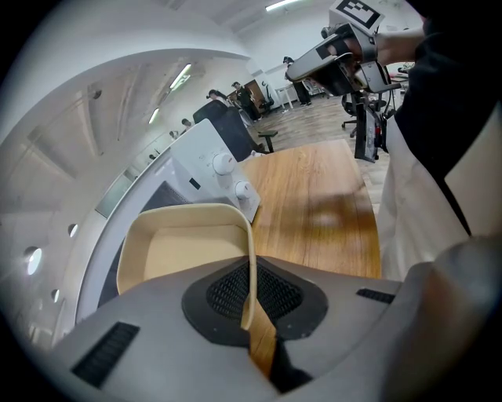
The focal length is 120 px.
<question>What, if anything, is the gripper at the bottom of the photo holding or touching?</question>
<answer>The gripper appears to be holding a beige, tray-like object with raised sides by its edge.</answer>
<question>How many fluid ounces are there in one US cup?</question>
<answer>There are eight US fluid ounces in one US cup.</answer>
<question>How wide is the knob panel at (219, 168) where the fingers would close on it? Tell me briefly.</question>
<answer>4.1 centimeters, roughly.</answer>
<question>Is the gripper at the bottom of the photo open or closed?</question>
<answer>The gripper appears to be closed on the edge of a beige object.</answer>
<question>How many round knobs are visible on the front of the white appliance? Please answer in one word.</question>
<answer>Two</answer>
